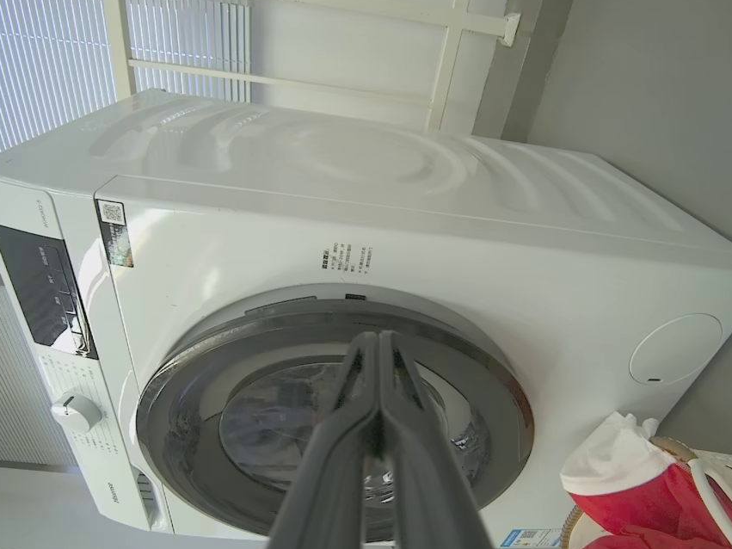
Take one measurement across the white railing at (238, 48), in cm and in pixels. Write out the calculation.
True span ~ 74.2 cm
Opposite edges: (109, 48), (457, 48)
Apparent span = 457 - 109 = 348 px
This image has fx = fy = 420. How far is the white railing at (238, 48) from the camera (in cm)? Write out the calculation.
Distance = focal length * true span / apparent span = 420 * 74.2 / 348 = 89.6 cm
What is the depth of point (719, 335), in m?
0.429
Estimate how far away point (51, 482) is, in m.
1.510
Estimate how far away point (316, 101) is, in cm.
105.9
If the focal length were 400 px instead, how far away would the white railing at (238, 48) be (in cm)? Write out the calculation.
Distance = focal length * true span / apparent span = 400 * 74.2 / 348 = 85.3 cm
